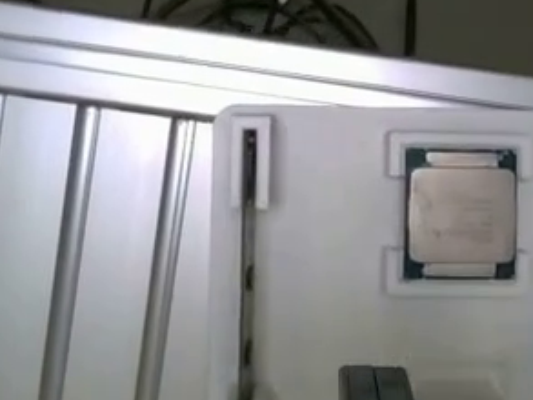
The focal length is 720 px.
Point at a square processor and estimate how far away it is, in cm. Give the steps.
Position in the image: (459, 188)
Edge pixels: (459, 149), (459, 277)
Span in pixels = 277 - 149 = 128 px
Actual span ≈ 5.0 cm
Depth = focal length × actual span / span in pixels = 720 × 5.0 / 128 = 28.1 cm
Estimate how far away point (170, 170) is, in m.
0.298
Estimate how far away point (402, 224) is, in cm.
29.2
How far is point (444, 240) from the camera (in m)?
0.281
